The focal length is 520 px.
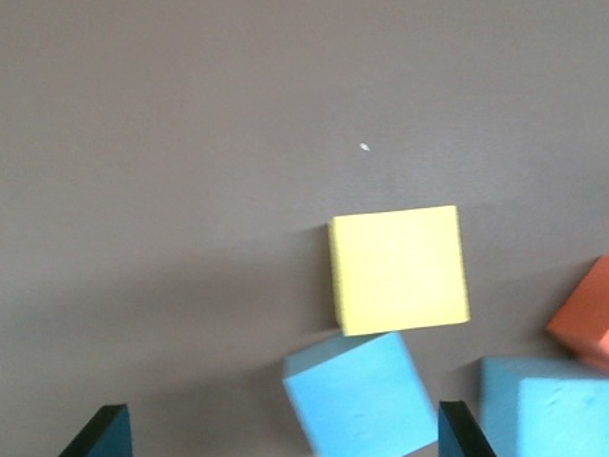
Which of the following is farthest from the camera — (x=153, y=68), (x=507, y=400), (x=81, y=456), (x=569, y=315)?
(x=153, y=68)

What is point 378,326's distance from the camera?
26.2 cm

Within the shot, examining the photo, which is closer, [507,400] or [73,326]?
[507,400]

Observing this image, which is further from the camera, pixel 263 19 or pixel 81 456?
pixel 263 19

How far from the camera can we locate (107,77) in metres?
0.324

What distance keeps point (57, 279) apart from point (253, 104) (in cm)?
15.9

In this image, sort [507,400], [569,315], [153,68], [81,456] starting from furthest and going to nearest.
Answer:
1. [153,68]
2. [569,315]
3. [507,400]
4. [81,456]

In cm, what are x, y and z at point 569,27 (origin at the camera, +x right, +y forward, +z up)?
(17.0, 32.7, 12.9)

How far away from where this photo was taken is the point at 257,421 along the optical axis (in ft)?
1.034

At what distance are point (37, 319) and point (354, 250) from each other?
198 mm

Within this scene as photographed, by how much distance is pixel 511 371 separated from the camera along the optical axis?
0.281 meters

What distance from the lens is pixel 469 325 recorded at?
31.8 cm

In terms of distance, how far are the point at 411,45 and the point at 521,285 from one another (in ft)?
0.542

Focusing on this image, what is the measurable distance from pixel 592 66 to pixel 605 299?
0.150 metres

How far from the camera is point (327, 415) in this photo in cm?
26.3

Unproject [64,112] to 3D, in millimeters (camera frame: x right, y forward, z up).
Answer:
(-148, 323, 71)

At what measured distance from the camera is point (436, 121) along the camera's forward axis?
1.059 feet

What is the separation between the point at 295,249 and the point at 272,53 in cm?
12.3

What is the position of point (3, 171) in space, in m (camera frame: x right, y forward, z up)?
(-0.183, 0.321, 0.035)

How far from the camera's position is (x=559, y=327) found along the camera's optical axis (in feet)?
0.992

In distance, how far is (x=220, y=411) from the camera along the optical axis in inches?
12.41

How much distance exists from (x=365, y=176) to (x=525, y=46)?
0.438 ft

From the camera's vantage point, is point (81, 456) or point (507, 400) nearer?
point (81, 456)
